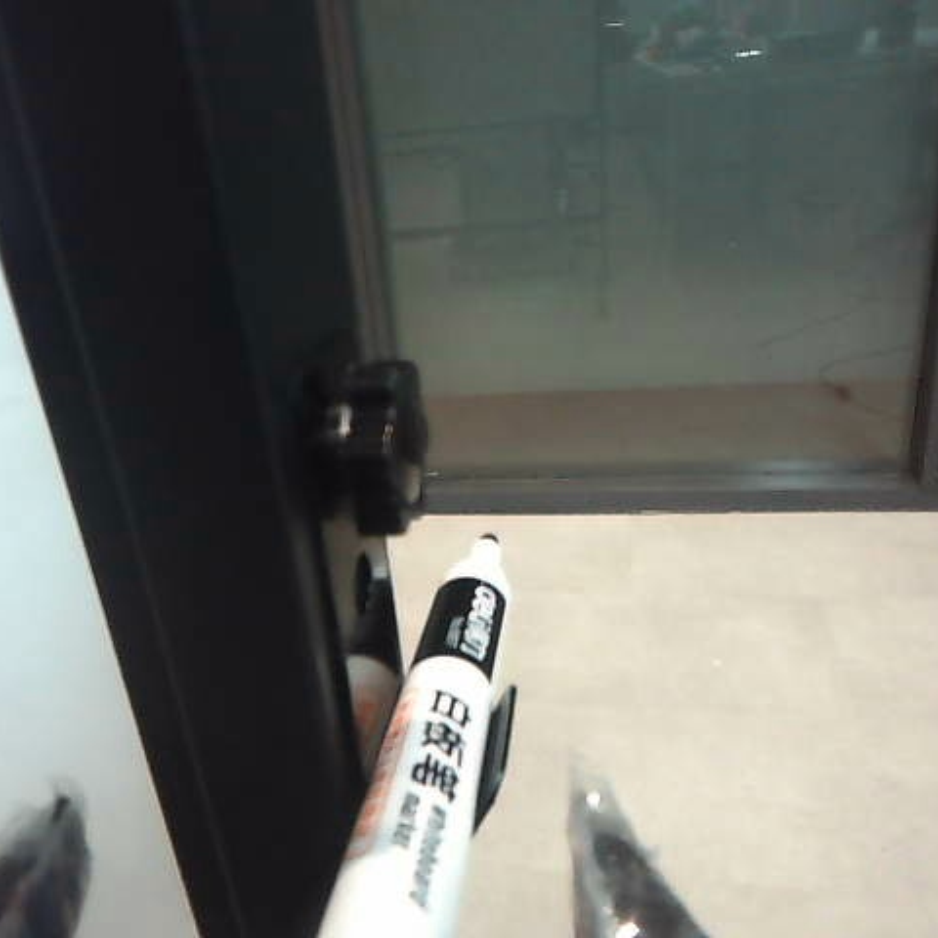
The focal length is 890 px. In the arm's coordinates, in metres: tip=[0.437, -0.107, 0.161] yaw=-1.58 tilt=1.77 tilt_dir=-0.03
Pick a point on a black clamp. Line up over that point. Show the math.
Black clamp: pixel (372, 440)
Where the gripper would land: (337, 905)
Error right in the image ≈ 0.007 m
Error up in the image ≈ 0.023 m
Image right, in the arm's axes = (cos(yaw), sin(yaw)) = (cos(-1.58), sin(-1.58)) = (-0.009, -1.000)
Image up, in the arm's axes = (-sin(yaw), cos(yaw)) = (1.000, -0.009)
Move = error right × image right + error up × image up = 0.007 × (-0.009, -1.000) + 0.023 × (1.000, -0.009) = (0.023, -0.007) m
Goal = tip + move = (0.437, -0.107) + (0.023, -0.007) = (0.460, -0.114) m
Length of the move = √(0.023² + (-0.007)²) = 0.024 m
Already lined up (within 0.02 m)? 0.024 ≥ 0.02, so no
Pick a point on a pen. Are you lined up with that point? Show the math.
Pen: pixel (428, 772)
Where the gripper would land: (337, 905)
Error right in the image ≈ 0.010 m
Error up in the image ≈ 0.021 m
Image right, in the arm's axes = (cos(yaw), sin(yaw)) = (cos(-1.58), sin(-1.58)) = (-0.009, -1.000)
Image up, in the arm's axes = (-sin(yaw), cos(yaw)) = (1.000, -0.009)
Move = error right × image right + error up × image up = 0.010 × (-0.009, -1.000) + 0.021 × (1.000, -0.009) = (0.021, -0.010) m
Goal = tip + move = (0.437, -0.107) + (0.021, -0.010) = (0.458, -0.117) m
Length of the move = √(0.021² + (-0.010)²) = 0.023 m
Lined up (within 0.02 m)? 0.023 ≥ 0.02, so no
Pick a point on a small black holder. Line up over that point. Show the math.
Small black holder: pixel (493, 753)
Where the gripper would land: (337, 905)
Error right in the image ≈ 0.020 m
Error up in the image ≈ 0.031 m
Image right, in the arm's axes = (cos(yaw), sin(yaw)) = (cos(-1.58), sin(-1.58)) = (-0.009, -1.000)
Image up, in the arm's axes = (-sin(yaw), cos(yaw)) = (1.000, -0.009)
Move = error right × image right + error up × image up = 0.020 × (-0.009, -1.000) + 0.031 × (1.000, -0.009) = (0.031, -0.020) m
Goal = tip + move = (0.437, -0.107) + (0.031, -0.020) = (0.468, -0.127) m
Length of the move = √(0.031² + (-0.020)²) = 0.037 m
Already lined up (within 0.02 m)? 0.037 ≥ 0.02, so no
